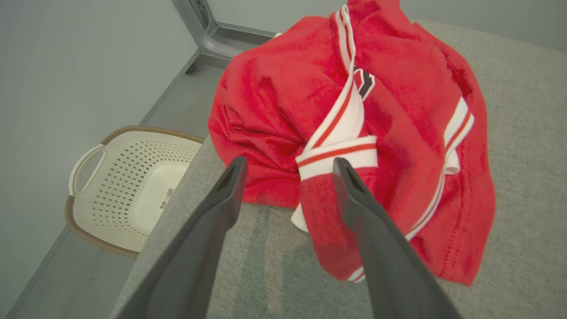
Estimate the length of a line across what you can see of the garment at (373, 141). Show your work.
Actual size ≈ 20.9 cm
Edge pixels: (213, 141), (485, 141)
Size in the image = 485 - 213 = 272 px
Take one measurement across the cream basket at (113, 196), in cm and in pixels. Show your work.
Actual size ≈ 25.6 cm
Edge pixels: (88, 241), (153, 127)
Size in the image = √((153 - 88)² + (241 - 127)²) = 131 px
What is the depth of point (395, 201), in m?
0.107
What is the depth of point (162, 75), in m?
0.569
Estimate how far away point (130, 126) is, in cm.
48.7
